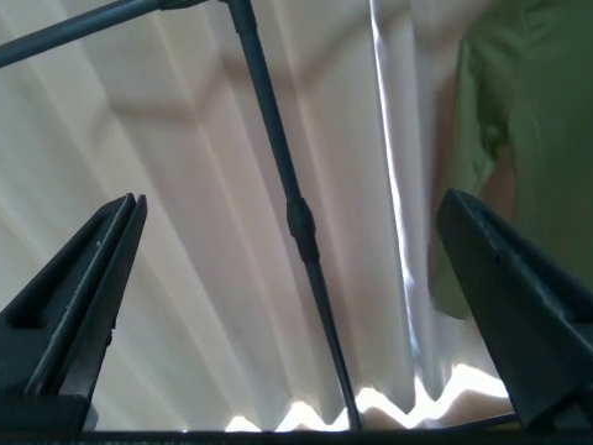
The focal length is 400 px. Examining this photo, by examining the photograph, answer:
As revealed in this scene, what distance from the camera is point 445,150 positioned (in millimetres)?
714

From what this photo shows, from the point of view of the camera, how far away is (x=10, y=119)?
58.7cm

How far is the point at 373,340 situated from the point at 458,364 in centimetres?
29.0

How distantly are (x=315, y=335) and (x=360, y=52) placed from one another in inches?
24.59

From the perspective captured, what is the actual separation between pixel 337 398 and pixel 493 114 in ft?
2.748

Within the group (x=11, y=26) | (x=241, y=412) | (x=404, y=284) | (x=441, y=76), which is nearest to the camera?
(x=11, y=26)

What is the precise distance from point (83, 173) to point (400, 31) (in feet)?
1.793

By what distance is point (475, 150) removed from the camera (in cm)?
67.1

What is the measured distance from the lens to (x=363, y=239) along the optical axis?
2.676 feet

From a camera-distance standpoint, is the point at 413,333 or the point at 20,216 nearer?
the point at 20,216

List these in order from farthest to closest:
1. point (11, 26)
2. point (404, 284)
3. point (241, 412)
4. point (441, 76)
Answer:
1. point (241, 412)
2. point (404, 284)
3. point (441, 76)
4. point (11, 26)

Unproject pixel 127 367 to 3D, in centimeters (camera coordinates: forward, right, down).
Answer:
(96.4, -41.7, 35.7)

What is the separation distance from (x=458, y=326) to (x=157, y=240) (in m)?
0.744

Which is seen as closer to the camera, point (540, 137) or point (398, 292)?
point (540, 137)

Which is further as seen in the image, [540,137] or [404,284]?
[404,284]

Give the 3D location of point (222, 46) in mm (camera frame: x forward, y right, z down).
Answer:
(553, -103, -243)

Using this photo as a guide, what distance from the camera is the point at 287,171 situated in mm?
496

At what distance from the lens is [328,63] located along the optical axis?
2.002ft

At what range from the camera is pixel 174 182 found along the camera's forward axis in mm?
675

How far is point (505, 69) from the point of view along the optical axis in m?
0.565

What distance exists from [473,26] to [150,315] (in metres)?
0.807

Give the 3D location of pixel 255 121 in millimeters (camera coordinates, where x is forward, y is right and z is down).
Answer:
(627, -67, -157)

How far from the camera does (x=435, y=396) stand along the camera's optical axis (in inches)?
44.41
